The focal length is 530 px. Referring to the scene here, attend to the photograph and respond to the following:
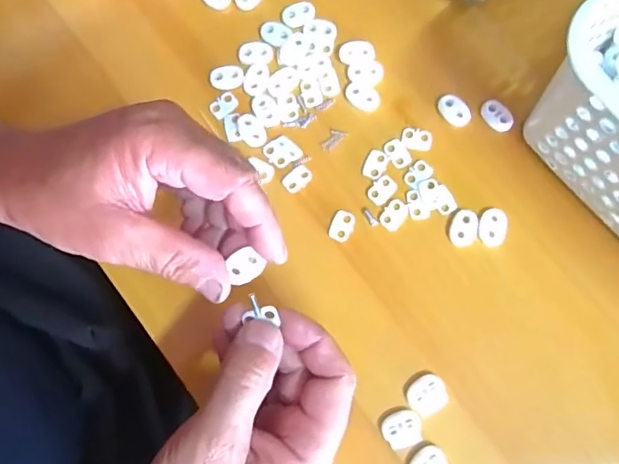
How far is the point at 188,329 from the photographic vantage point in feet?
1.055

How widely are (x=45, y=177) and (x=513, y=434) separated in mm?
286

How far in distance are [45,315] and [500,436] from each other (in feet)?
1.024

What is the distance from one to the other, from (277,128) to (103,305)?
0.182 m

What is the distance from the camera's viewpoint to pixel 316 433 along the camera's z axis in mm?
242

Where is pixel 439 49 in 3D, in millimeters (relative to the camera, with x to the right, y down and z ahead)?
(87, -122, 351)

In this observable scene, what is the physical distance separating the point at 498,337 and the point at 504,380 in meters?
0.026

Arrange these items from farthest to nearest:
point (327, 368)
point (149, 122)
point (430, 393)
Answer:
point (430, 393), point (327, 368), point (149, 122)

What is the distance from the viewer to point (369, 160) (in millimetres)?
337

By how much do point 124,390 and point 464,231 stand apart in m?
0.253

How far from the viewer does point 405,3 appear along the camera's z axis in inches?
14.03

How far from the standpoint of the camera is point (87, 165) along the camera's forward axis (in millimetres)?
226

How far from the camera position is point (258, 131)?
1.117 ft

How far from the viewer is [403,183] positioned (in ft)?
1.095

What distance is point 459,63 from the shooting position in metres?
0.349

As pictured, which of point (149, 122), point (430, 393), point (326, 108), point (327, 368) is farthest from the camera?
point (326, 108)

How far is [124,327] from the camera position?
0.383m

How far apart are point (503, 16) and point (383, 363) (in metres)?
0.244

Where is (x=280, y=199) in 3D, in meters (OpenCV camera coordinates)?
(-0.018, -0.021, 0.337)

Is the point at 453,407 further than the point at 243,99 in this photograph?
No

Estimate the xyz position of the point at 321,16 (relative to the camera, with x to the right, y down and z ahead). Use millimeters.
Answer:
(8, -146, 356)

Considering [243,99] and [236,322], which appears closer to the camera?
[236,322]

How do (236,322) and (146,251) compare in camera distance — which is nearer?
(146,251)
